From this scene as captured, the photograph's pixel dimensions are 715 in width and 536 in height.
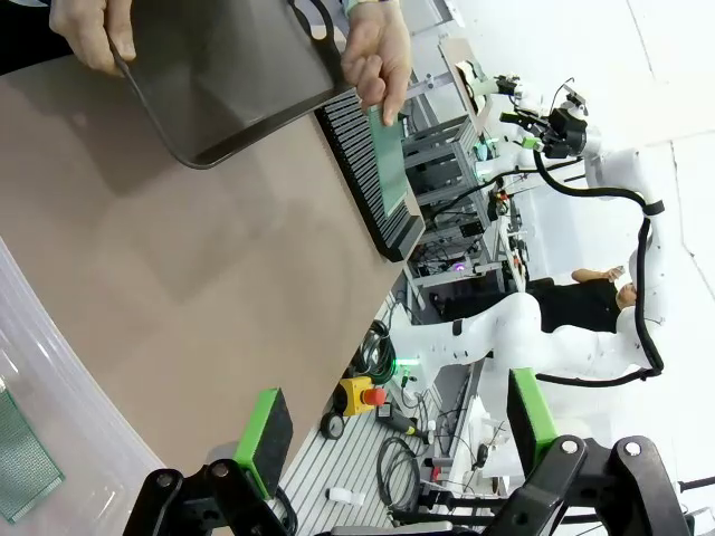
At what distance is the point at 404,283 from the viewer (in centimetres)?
297.6

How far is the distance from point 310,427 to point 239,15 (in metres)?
0.596

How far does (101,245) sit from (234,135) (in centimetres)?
18.5

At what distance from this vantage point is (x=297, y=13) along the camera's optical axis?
1.795 feet

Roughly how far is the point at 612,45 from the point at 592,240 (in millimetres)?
2275

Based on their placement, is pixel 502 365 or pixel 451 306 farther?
pixel 451 306

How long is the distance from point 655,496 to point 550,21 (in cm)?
443.5

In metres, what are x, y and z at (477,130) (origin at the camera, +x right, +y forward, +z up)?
(0.718, 2.269, 0.866)

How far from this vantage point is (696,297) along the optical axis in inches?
126.03

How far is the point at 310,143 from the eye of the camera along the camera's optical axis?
2.332 ft

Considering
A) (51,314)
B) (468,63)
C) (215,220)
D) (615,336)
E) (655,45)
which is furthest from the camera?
(655,45)

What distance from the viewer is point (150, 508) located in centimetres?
8.2

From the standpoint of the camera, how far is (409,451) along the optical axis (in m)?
1.048

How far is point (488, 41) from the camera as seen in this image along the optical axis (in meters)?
3.558

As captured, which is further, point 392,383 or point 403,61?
point 392,383

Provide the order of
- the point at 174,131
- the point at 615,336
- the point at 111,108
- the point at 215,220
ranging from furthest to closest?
the point at 615,336 → the point at 215,220 → the point at 111,108 → the point at 174,131

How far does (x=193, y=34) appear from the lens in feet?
1.269

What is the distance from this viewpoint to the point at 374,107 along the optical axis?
0.406 meters

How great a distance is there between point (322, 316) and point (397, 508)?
64.3 cm

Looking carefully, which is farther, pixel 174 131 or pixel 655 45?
pixel 655 45

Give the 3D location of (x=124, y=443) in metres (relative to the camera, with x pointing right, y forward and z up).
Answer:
(-0.178, 0.254, -0.129)

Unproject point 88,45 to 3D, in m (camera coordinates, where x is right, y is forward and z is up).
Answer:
(-0.228, 0.249, 0.194)

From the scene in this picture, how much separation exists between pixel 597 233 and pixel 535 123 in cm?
423.5
